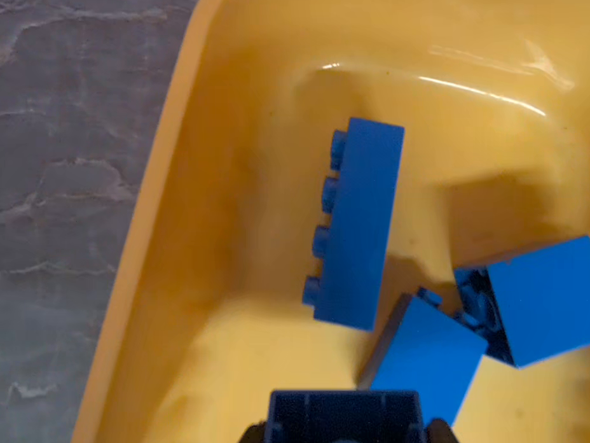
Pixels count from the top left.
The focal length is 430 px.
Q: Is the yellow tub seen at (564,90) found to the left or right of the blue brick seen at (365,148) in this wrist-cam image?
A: right
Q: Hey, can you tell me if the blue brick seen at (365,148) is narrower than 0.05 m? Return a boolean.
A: True
